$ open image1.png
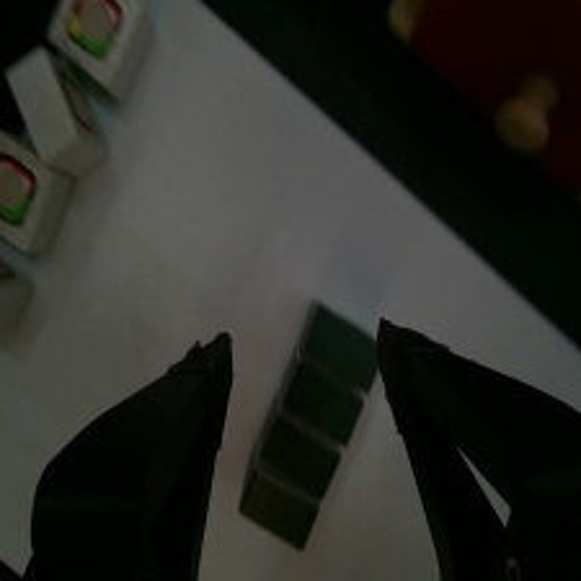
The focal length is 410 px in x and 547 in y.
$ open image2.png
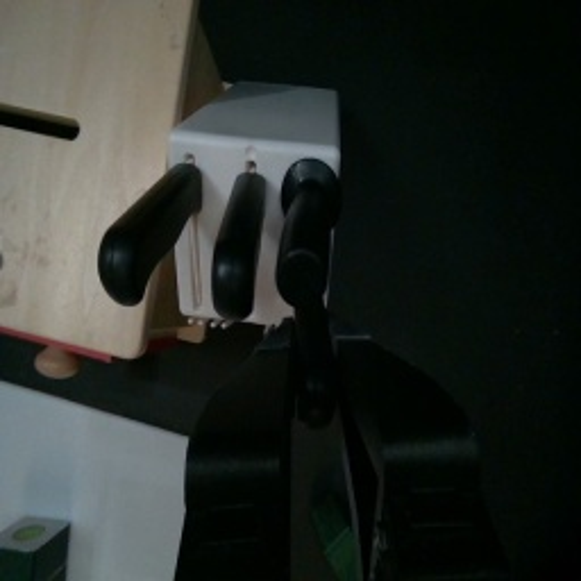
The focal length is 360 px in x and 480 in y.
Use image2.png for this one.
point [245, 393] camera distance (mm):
87
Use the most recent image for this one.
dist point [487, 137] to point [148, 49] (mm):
238
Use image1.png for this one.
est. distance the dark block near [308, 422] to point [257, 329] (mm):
58
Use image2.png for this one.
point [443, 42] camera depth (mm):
273
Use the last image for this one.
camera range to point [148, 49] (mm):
166
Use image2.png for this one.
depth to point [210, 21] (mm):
285
